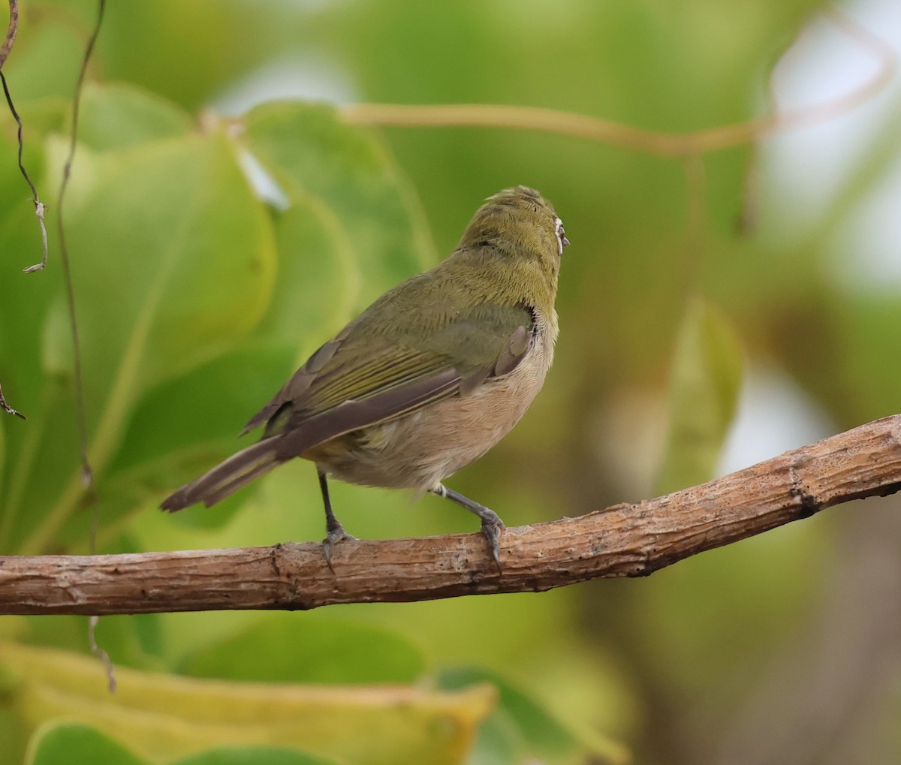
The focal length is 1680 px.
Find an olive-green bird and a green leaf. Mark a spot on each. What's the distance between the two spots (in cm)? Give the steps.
Olive-green bird: at (420, 369), depth ≈ 38.1 cm
Green leaf: at (143, 298), depth ≈ 34.0 cm
Gap across the image ≈ 5.7 cm
Depth gap = 38.1 − 34.0 = 4.1 cm
Total distance = √(gap across the image² + depth gap²) = √(5.7² + 4.1²) = 7.0 cm
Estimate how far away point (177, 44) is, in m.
0.450
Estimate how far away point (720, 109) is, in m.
0.481
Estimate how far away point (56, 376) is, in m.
0.337
